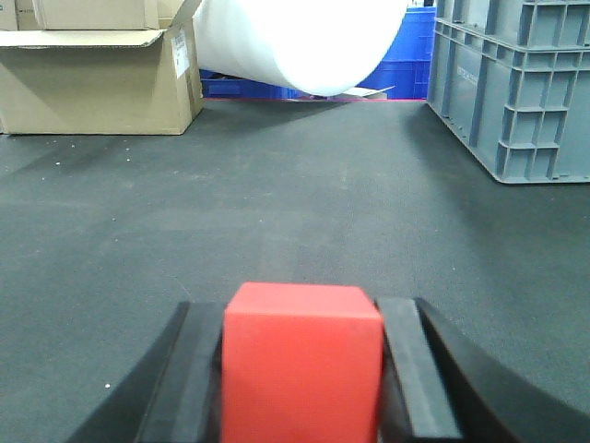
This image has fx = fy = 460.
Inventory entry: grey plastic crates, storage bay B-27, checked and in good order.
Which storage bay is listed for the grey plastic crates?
Bay B-27

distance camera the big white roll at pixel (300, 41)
around 110.0 cm

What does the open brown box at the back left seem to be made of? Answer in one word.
Cardboard

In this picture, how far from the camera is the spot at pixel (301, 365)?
around 9.1 cm

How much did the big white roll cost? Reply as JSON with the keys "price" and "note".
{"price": null, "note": "The photo doesn't show what the roll cost, so I can't tell."}

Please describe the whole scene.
A red block-shaped object is held between dark gripper fingers at the bottom of the view, above a dark, flat surface. At the back there is an open brown box on the left, a big white roll in the middle with something blue behind it, and grey plastic crates on the right. The middle of the surface is mostly clear.

